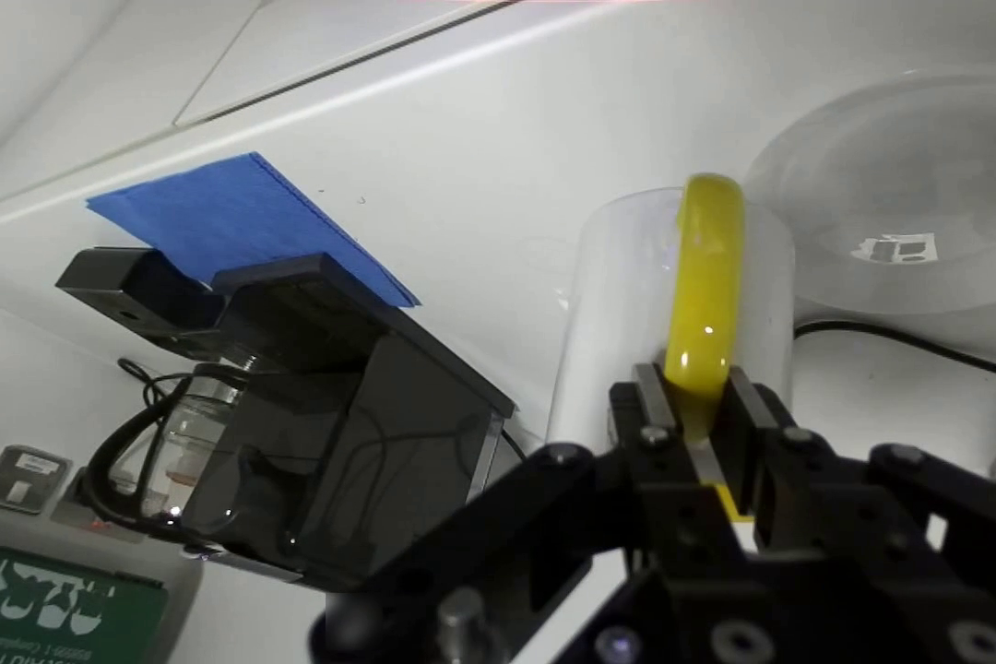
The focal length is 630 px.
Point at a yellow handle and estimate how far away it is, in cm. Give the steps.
Location: (710, 218)
Endpoints: (696, 397), (716, 175)
Apparent span = sqrt((716 - 696)^2 + (397 - 175)^2) = 223 px
Physical span: about 6.0 cm
Distance from the camera = focal length * physical span / apparent span = 630 * 6.0 / 223 = 17.0 cm
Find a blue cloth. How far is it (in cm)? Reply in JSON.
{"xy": [223, 215], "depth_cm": 53.0}
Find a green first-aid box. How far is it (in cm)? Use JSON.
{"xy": [71, 614], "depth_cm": 88.7}
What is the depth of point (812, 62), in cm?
29.1
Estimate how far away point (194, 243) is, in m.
0.586
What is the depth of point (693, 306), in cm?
15.7
